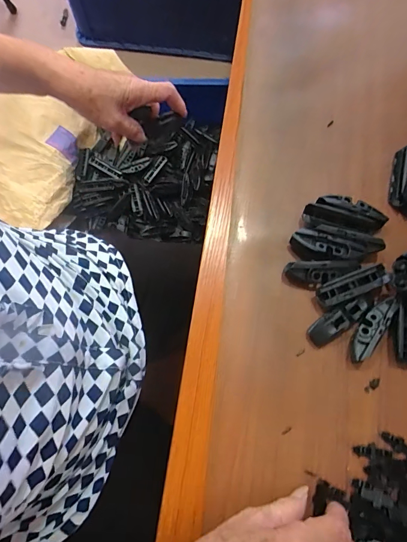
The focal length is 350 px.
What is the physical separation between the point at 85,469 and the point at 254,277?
25.9 centimetres

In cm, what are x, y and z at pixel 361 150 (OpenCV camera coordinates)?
(19.1, -14.7, 42.9)

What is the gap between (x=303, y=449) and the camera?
317mm

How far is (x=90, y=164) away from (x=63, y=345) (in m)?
0.53

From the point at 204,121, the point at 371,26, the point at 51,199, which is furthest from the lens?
the point at 204,121

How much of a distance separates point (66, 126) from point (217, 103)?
0.33 metres

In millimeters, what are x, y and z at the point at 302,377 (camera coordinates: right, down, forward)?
(93, 100, 334)

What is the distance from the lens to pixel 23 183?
65.8 centimetres

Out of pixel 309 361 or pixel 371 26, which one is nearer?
pixel 309 361

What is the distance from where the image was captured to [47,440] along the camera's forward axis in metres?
0.28

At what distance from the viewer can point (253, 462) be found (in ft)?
1.02

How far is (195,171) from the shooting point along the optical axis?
30.37 inches

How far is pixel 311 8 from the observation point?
1.469 ft

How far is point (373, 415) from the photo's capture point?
1.070ft

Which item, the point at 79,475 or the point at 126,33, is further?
the point at 126,33

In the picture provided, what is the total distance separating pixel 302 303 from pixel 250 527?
192 millimetres

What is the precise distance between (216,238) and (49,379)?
0.649ft

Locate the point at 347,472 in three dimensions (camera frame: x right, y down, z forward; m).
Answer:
(0.127, 0.178, 0.312)

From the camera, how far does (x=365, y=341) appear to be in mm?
326

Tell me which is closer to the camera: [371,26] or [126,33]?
[371,26]

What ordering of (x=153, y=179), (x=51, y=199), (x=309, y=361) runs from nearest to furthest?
(x=309, y=361)
(x=51, y=199)
(x=153, y=179)

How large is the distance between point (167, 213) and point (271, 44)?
15.06 inches

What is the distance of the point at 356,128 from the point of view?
1.415 ft
